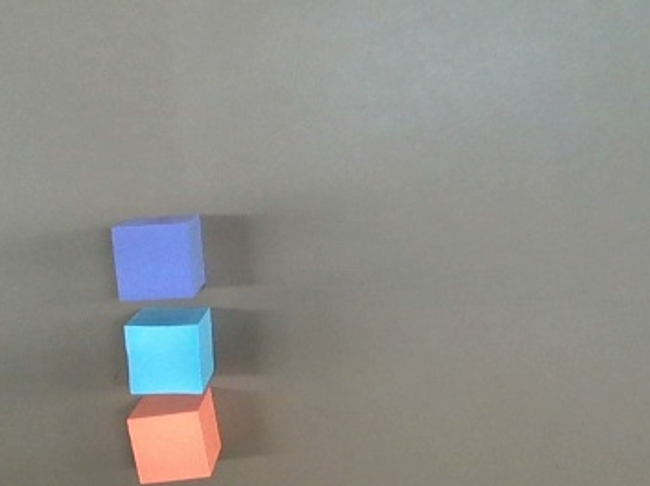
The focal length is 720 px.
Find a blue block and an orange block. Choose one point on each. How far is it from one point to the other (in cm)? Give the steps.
Blue block: pixel (159, 251), depth ≈ 55.0 cm
Orange block: pixel (175, 439), depth ≈ 59.8 cm
Offset in the image plane ≈ 15.5 cm
Depth offset = 59.8 − 55.0 = 4.8 cm
Total distance = √(offset in the image plane² + depth offset²) = √(15.5² + 4.8²) = 16.2 cm
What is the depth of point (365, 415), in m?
0.647
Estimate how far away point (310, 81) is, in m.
0.575
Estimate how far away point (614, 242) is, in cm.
59.6
